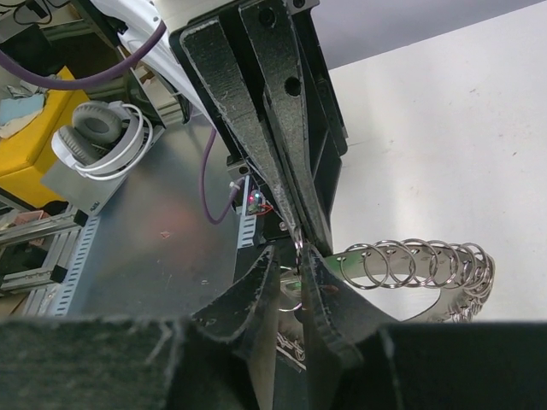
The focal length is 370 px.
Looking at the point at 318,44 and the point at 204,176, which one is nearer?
the point at 318,44

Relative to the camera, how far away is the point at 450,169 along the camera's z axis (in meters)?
0.48

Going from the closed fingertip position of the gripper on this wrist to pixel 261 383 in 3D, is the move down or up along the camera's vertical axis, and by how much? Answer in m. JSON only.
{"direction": "down", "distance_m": 0.017}

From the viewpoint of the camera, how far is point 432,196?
18.57 inches

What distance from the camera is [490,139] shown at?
1.569 feet

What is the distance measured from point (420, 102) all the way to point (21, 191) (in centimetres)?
239.5

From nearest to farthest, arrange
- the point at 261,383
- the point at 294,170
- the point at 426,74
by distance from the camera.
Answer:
the point at 261,383 < the point at 294,170 < the point at 426,74

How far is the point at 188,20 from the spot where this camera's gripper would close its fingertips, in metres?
0.12

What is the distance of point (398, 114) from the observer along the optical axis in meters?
0.57

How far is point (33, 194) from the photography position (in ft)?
7.38

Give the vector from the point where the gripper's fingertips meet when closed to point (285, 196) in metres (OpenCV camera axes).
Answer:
(-0.001, -0.023, 0.033)

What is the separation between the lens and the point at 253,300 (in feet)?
0.29

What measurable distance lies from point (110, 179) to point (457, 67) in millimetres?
682

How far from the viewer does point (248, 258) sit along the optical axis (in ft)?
1.79

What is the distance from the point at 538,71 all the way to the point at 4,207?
9.553 feet

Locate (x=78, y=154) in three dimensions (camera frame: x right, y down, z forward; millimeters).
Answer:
(-402, -105, 783)

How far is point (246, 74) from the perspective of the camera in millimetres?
191

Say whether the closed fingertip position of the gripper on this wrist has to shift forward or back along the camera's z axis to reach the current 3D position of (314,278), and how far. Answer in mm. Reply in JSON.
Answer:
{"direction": "back", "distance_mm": 45}

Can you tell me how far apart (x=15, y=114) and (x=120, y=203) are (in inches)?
82.85

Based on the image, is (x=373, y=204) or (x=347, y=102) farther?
(x=347, y=102)

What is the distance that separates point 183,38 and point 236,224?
1.420 ft

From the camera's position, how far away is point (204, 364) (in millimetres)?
42

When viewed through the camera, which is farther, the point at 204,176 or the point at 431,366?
the point at 204,176

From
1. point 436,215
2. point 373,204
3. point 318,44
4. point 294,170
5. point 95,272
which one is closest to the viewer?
point 294,170

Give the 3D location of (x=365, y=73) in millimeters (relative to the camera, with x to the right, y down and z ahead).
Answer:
(166, -236, 656)

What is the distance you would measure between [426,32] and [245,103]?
62.5 cm

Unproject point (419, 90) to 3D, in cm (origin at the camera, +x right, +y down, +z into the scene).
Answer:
(23.4, -18.4, 57.9)
